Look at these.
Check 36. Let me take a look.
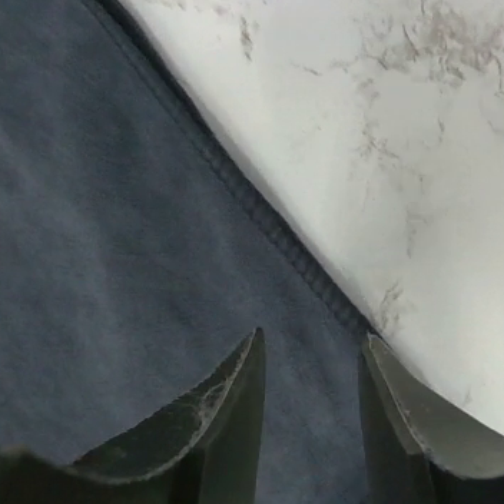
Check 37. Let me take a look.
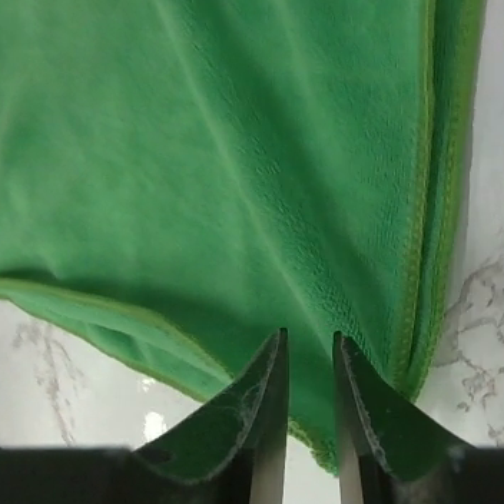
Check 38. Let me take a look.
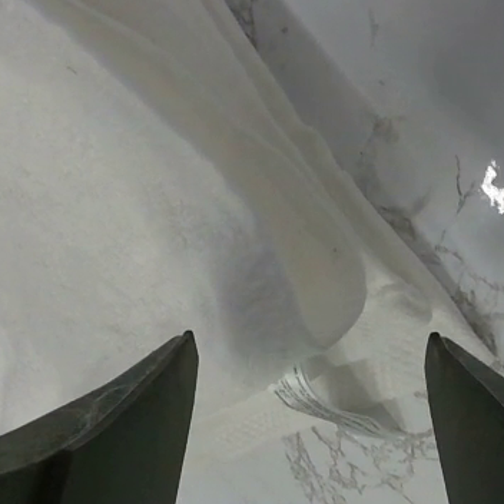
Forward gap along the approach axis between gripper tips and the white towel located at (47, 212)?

7.6 cm.

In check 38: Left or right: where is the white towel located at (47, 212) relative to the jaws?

Left.

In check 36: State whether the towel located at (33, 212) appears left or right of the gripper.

Left.

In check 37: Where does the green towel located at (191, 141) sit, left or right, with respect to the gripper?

Left.

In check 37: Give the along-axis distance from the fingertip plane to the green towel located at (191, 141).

9.3 cm.

